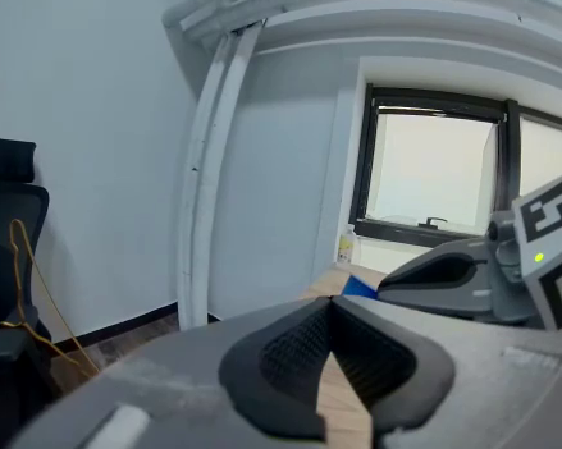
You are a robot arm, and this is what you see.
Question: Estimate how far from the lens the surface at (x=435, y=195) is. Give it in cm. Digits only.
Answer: 86.7

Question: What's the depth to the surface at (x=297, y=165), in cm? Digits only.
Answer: 92.7

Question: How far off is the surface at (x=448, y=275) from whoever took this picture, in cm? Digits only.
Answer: 15.0

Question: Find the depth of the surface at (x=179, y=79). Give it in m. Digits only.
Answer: 1.041

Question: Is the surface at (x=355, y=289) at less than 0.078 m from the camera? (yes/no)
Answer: no

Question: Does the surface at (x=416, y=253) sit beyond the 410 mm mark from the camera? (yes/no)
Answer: yes

